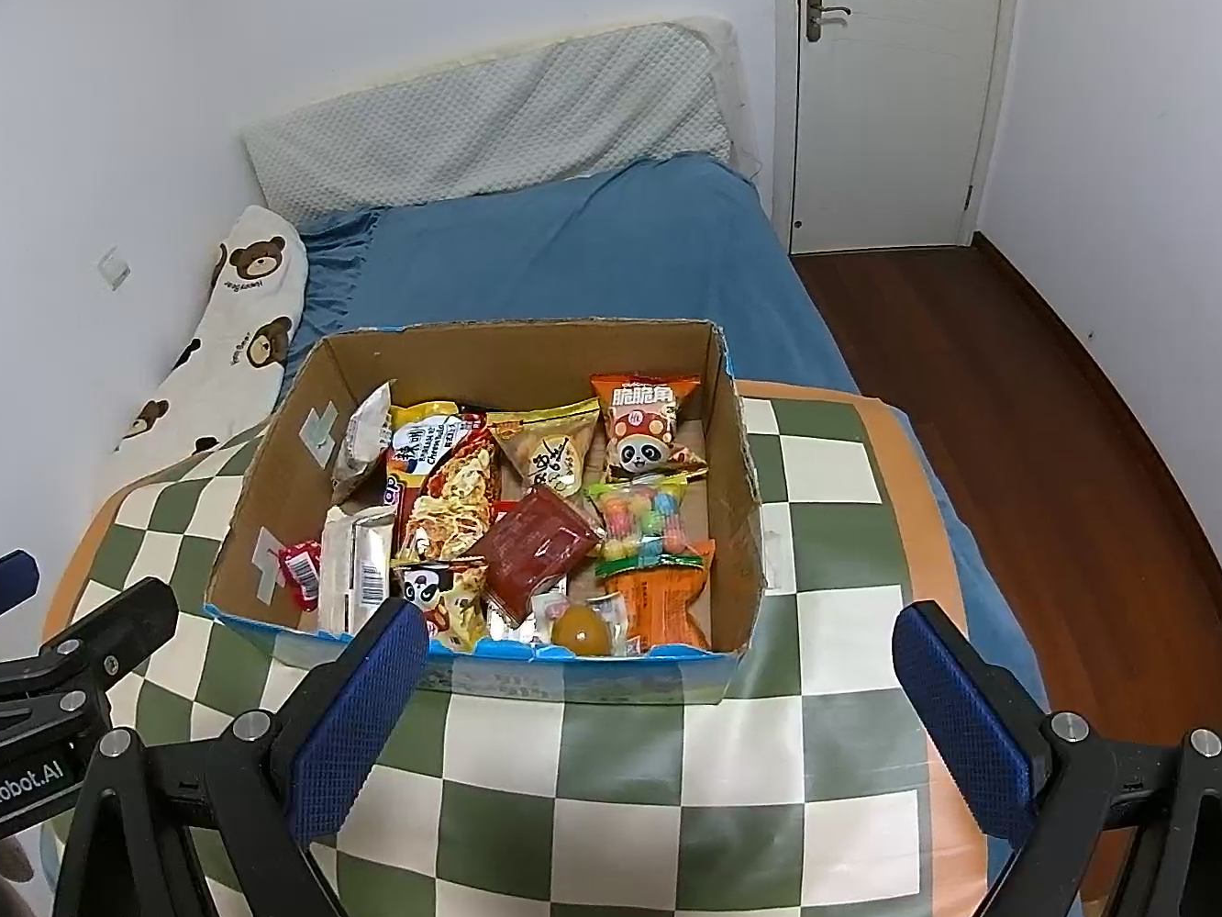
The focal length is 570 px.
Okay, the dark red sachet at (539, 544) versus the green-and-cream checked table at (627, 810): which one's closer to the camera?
Closer: the green-and-cream checked table
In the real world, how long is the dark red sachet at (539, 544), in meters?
Around 0.086 m long.
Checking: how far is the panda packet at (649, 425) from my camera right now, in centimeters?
It's roughly 42.5 cm from the lens.
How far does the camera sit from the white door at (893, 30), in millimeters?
Maybe 1381 mm.
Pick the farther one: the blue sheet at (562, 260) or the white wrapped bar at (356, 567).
It's the blue sheet.
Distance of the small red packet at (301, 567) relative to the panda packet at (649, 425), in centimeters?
It comes to 29.0 cm.
